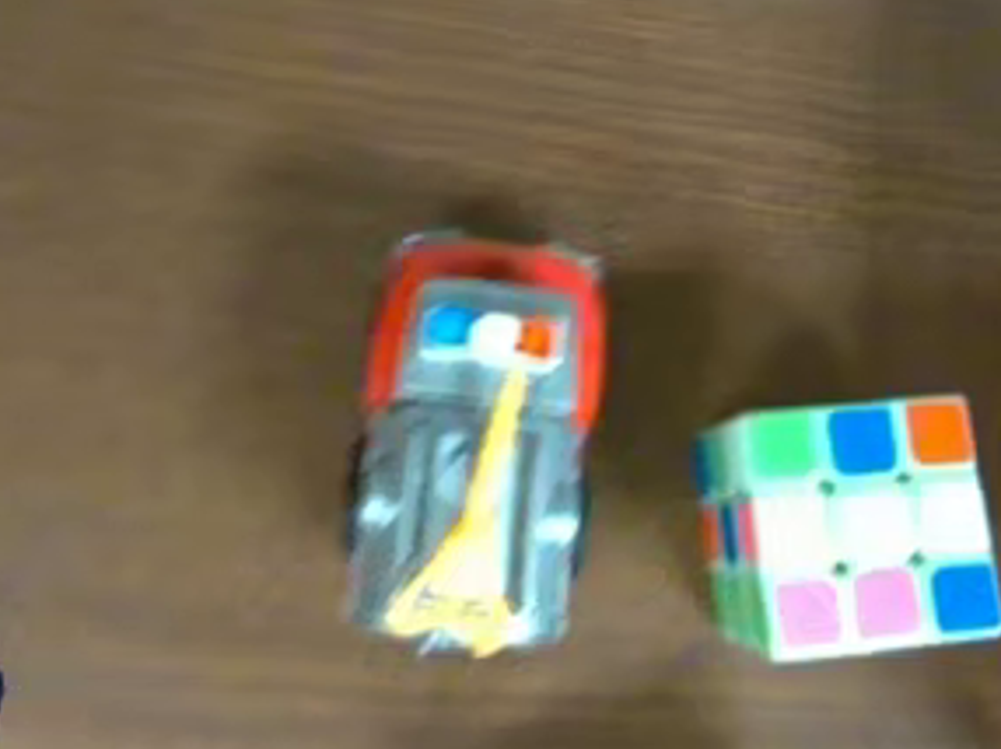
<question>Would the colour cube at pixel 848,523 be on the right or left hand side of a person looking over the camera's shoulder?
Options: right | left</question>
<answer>right</answer>
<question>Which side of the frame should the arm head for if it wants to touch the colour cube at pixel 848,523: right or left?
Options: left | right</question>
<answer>right</answer>
